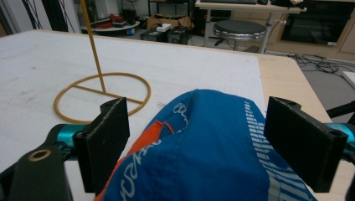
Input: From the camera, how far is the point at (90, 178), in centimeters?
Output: 6.5 cm
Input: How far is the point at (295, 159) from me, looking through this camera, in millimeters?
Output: 78 mm
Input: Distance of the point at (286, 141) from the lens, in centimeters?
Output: 8.4 cm
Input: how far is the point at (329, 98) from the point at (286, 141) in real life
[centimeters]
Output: 187.8 cm
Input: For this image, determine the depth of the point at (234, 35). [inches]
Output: 41.4 in
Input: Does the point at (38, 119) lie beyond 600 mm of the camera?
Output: no
